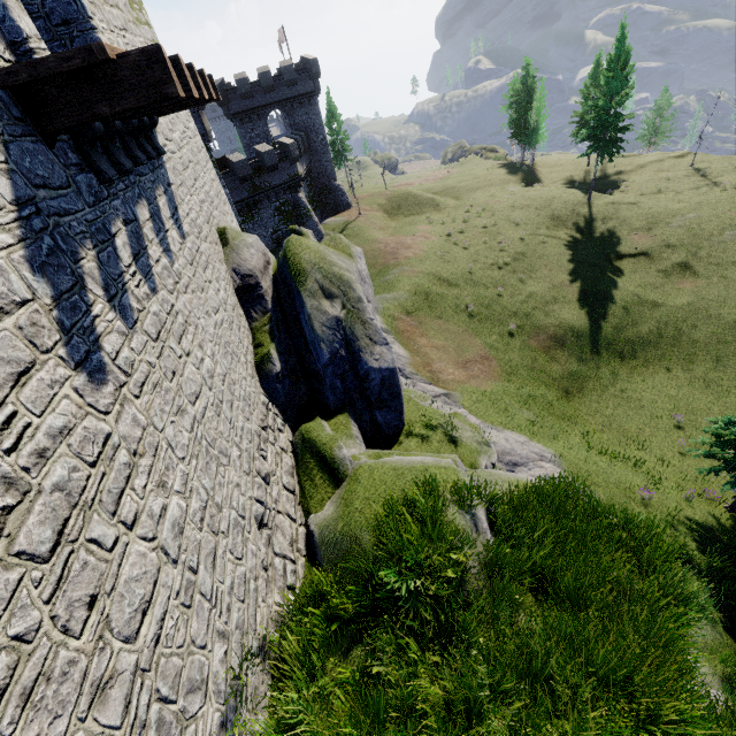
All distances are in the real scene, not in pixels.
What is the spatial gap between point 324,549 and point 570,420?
67.9 ft

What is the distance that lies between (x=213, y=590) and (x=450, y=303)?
26945 mm

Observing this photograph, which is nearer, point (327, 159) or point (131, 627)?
point (131, 627)

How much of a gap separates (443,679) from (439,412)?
11.3m

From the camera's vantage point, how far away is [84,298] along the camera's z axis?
4.39 metres

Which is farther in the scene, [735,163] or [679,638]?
[735,163]

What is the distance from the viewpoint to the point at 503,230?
39.1 metres

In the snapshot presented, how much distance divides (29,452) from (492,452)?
44.2 ft

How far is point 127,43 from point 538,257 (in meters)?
34.7

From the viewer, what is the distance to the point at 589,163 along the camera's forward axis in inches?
2108

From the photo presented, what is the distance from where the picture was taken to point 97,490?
11.9 ft

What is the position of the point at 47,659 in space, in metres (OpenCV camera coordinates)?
(-2.33, 2.12, 2.67)

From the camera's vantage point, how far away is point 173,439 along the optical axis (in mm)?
5320

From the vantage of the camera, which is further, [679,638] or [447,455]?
[447,455]

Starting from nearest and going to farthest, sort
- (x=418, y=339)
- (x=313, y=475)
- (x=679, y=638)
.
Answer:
(x=679, y=638) → (x=313, y=475) → (x=418, y=339)

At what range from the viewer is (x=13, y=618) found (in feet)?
8.32

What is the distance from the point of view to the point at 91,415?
3.88 m

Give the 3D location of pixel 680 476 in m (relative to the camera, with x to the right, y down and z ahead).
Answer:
(15.92, 5.54, 18.77)

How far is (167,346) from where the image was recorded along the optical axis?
19.9 feet

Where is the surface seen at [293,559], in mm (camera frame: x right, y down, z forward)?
(-1594, 4114, 7906)

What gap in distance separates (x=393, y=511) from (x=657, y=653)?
13.9 ft

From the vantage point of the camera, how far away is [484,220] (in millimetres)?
41438

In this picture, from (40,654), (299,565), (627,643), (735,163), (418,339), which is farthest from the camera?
(735,163)
